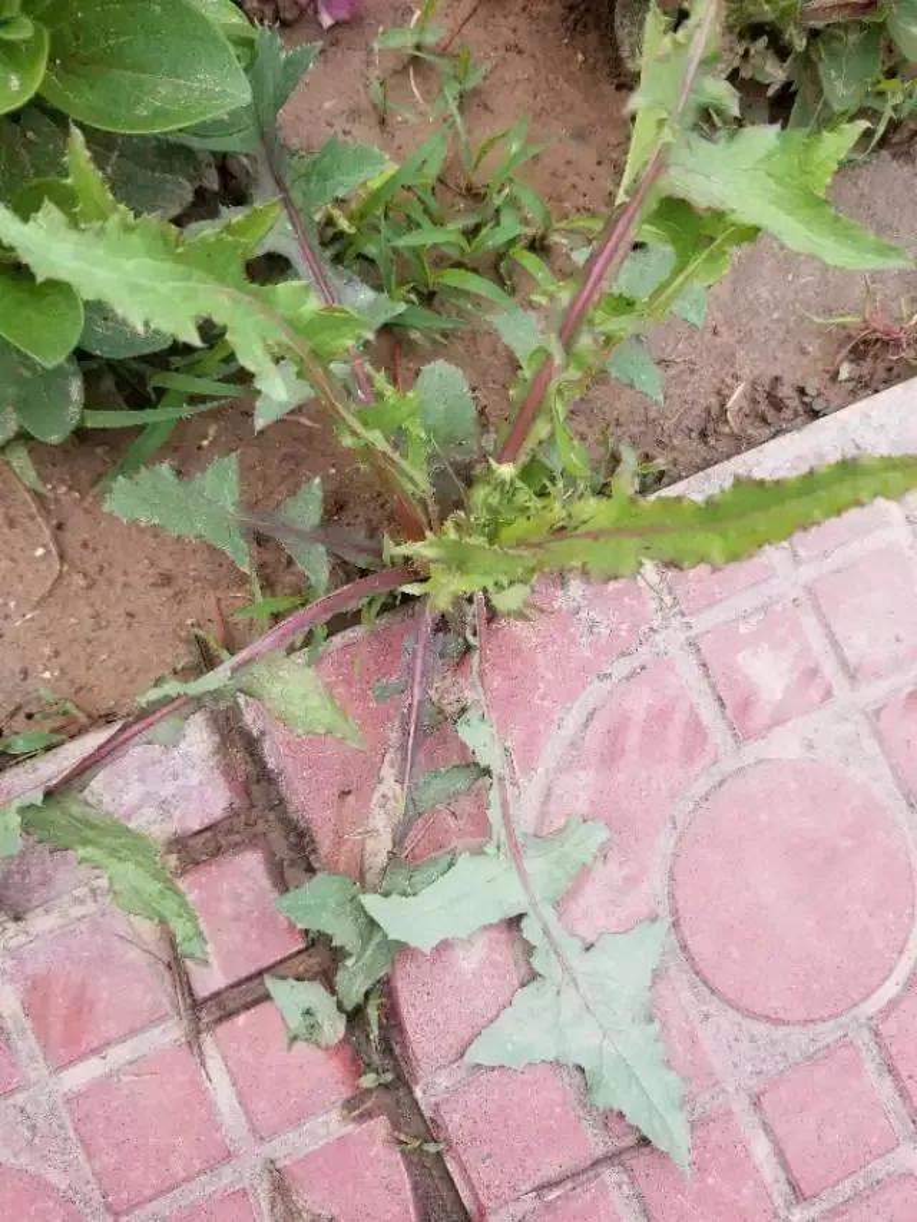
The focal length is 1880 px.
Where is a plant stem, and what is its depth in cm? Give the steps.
Pixel: (235, 665)
Edge pixels: (6, 800), (407, 565)
Size in pixels = √((407 − 6)² + (800 − 565)²) = 465 px
Physical size ≈ 15.3 cm
Distance from the camera = focal length × physical size ÷ size in pixels = 1880 × 15.3 ÷ 465 = 61.9 cm
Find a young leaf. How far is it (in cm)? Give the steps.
Pixel: (595, 1026)
Edge pixels: (523, 923), (689, 1155)
Size in pixels = √((689 − 523)² + (1155 − 923)²) = 285 px
Physical size ≈ 9.6 cm
Distance from the camera = focal length × physical size ÷ size in pixels = 1880 × 9.6 ÷ 285 = 63.3 cm
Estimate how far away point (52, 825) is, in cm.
57.5
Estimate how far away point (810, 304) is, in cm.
70.5
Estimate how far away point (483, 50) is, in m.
0.709
